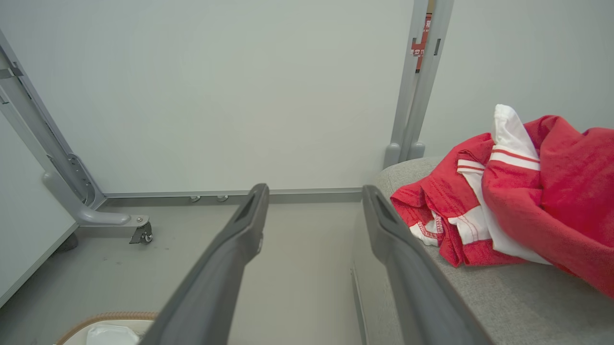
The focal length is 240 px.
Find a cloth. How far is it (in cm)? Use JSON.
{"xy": [508, 205], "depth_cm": 18.7}
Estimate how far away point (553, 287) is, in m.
0.192
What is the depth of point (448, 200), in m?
0.260
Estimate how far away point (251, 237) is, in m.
0.085
